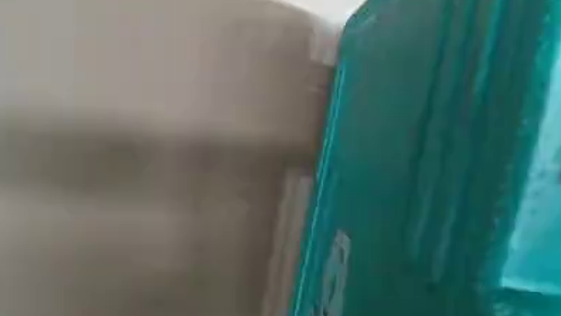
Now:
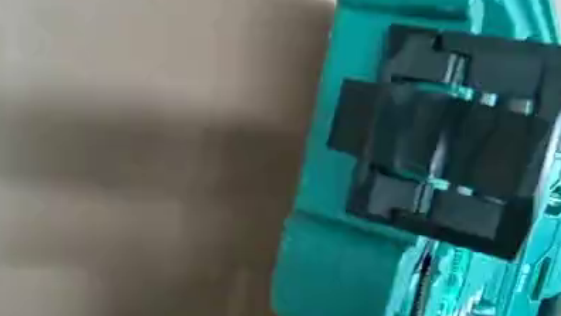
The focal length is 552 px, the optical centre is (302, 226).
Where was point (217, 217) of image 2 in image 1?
[0, 174]
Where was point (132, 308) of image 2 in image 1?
out of view
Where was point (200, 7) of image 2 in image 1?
out of view
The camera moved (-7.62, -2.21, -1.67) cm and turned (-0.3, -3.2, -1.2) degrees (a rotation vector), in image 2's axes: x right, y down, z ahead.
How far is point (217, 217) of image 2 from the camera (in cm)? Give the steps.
Same point in image 1: (0, 174)
Lens distortion: small
Without the rotation = (0, 174) rotated by (0.3, 3.2, 1.2) degrees = (40, 167)
Disparity in x = 40 - 217 = -177 px
Pixels from centre = 40 - 302 = -262 px
Depth = (focal length × move right - pixels from centre × move ahead) / disparity = (552 × (-7.62) - (-262) × (-1.67)) / (-177) = (-4206.24 - 437.54) / (-177) = -4643.78 / (-177) = 26.2 cm
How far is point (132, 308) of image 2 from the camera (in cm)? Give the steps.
Same point in image 1: out of view, so can't triangulate
Depth by eye ≈ 24.8 cm
